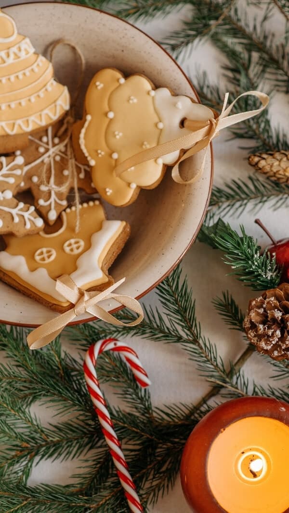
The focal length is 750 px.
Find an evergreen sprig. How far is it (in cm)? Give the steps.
Position in the image: (242, 255)
Endpoints: (203, 224), (277, 285)
Apparent span = √((277 - 203)² + (285 - 224)²) = 96 px
Physical span ≈ 6.4 cm
Depth = focal length · physical span / apparent span = 750 · 6.4 / 96 = 50.0 cm
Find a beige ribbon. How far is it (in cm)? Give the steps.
Position in the image: (195, 138)
Endpoints: (116, 175), (267, 97)
Apparent span = √((267 - 116)² + (175 - 97)²) = 170 px
Physical span ≈ 11.1 cm
Depth = focal length · physical span / apparent span = 750 · 11.1 / 170 = 49.0 cm
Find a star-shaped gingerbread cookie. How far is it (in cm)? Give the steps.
Position in the image: (53, 171)
Endpoints: (51, 126), (53, 223)
Apparent span = √((53 - 51)² + (223 - 126)²) = 97 px
Physical span ≈ 6.9 cm
Depth = focal length · physical span / apparent span = 750 · 6.9 / 97 = 53.4 cm
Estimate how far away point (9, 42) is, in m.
0.486
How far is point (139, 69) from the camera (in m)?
0.510
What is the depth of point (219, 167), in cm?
55.4
